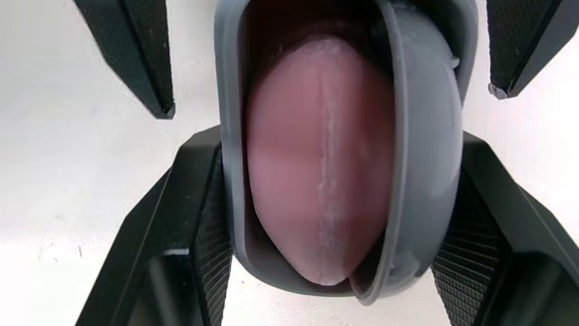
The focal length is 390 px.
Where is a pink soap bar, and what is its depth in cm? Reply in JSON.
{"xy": [321, 106], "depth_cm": 5.6}
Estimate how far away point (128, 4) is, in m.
0.063
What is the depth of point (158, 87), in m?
0.067
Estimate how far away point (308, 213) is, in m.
0.060
